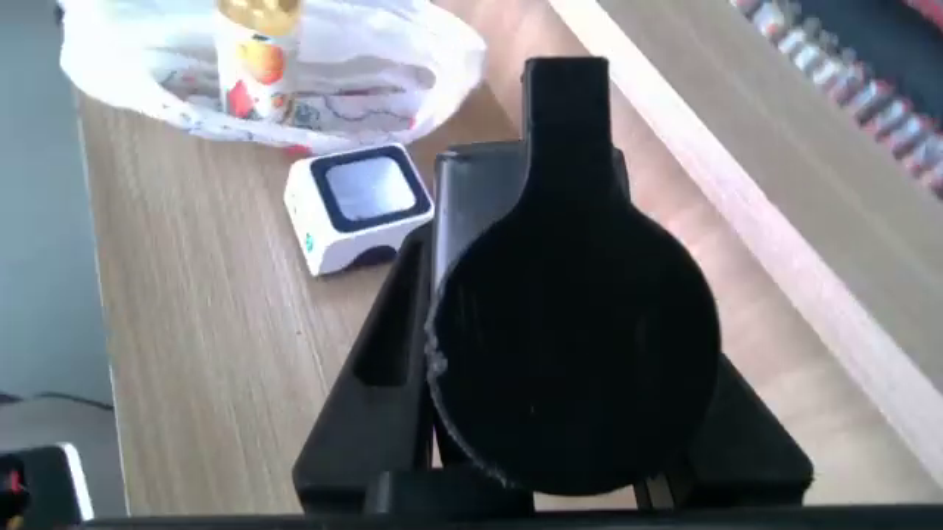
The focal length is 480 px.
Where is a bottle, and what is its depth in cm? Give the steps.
Location: (257, 22)
Opposite edges: (217, 58), (295, 62)
Apparent size = √((295 - 217)² + (62 - 58)²) = 78 px
True size ≈ 6.8 cm
Depth = focal length · true size / apparent size = 480 · 6.8 / 78 = 41.8 cm
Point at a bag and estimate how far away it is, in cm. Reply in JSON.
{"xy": [391, 56], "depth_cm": 59.9}
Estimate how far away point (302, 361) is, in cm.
38.6
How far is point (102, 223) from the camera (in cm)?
39.6
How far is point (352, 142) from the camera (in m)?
0.49
